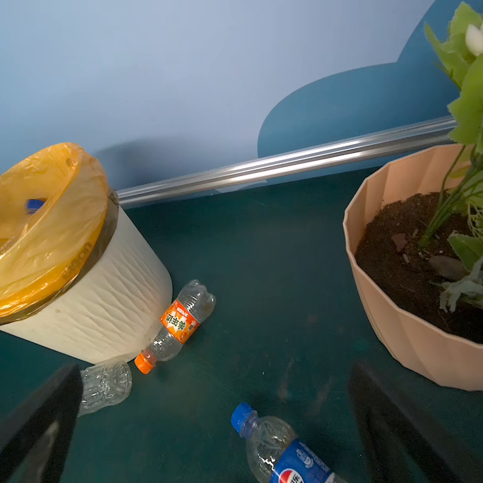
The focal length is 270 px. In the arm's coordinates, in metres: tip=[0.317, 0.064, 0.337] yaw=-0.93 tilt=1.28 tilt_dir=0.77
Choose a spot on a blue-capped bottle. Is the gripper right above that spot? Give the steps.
Blue-capped bottle: pixel (280, 458)
Going straight down, the gripper lands at: (308, 463)
Offset right in the image ≈ -0.026 m
Offset up in the image ≈ 0.005 m
Image right, in the arm's axes = (cos(yaw), sin(yaw)) = (cos(-0.93), sin(-0.93)) = (0.598, -0.802)
Image up, in the arm's axes = (-sin(yaw), cos(yaw)) = (0.802, 0.598)
Move = offset right × image right + offset up × image up = -0.026 × (0.598, -0.802) + 0.005 × (0.802, 0.598) = (-0.012, 0.024) m
Goal = tip + move = (0.317, 0.064) + (-0.012, 0.024) = (0.305, 0.088) m
Length of the move = √((-0.012)² + 0.024²) = 0.027 m
Lined up (within 0.02 m)? 0.027 ≥ 0.02, so no
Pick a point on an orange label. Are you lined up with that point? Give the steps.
Orange label: pixel (178, 320)
Going straight down, the gripper lands at: (308, 463)
Offset right in the image ≈ -0.156 m
Offset up in the image ≈ 0.170 m
Image right, in the arm's axes = (cos(yaw), sin(yaw)) = (cos(-0.93), sin(-0.93)) = (0.598, -0.802)
Image up, in the arm's axes = (-sin(yaw), cos(yaw)) = (0.802, 0.598)
Move = offset right × image right + offset up × image up = -0.156 × (0.598, -0.802) + 0.170 × (0.802, 0.598) = (0.043, 0.227) m
Goal = tip + move = (0.317, 0.064) + (0.043, 0.227) = (0.360, 0.291) m
Length of the move = √(0.043² + 0.227²) = 0.231 m
Lined up (within 0.02 m)? 0.231 ≥ 0.02, so no
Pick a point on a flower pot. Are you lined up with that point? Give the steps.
Flower pot: pixel (462, 364)
Going straight down, the gripper lands at: (308, 463)
Offset right in the image ≈ 0.140 m
Offset up in the image ≈ 0.044 m
Image right, in the arm's axes = (cos(yaw), sin(yaw)) = (cos(-0.93), sin(-0.93)) = (0.598, -0.802)
Image up, in the arm's axes = (-sin(yaw), cos(yaw)) = (0.802, 0.598)
Move = offset right × image right + offset up × image up = 0.140 × (0.598, -0.802) + 0.044 × (0.802, 0.598) = (0.119, -0.086) m
Goal = tip + move = (0.317, 0.064) + (0.119, -0.086) = (0.436, -0.022) m
Length of the move = √(0.119² + (-0.086)²) = 0.147 m
Lined up (within 0.02 m)? 0.147 ≥ 0.02, so no
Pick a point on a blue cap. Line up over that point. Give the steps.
Blue cap: pixel (245, 409)
Going straight down, the gripper lands at: (308, 463)
Offset right in the image ≈ -0.063 m
Offset up in the image ≈ 0.052 m
Image right, in the arm's axes = (cos(yaw), sin(yaw)) = (cos(-0.93), sin(-0.93)) = (0.598, -0.802)
Image up, in the arm's axes = (-sin(yaw), cos(yaw)) = (0.802, 0.598)
Move = offset right × image right + offset up × image up = -0.063 × (0.598, -0.802) + 0.052 × (0.802, 0.598) = (0.004, 0.082) m
Goal = tip + move = (0.317, 0.064) + (0.004, 0.082) = (0.321, 0.146) m
Length of the move = √(0.004² + 0.082²) = 0.082 m
Lined up already (within 0.02 m)? 0.082 ≥ 0.02, so no
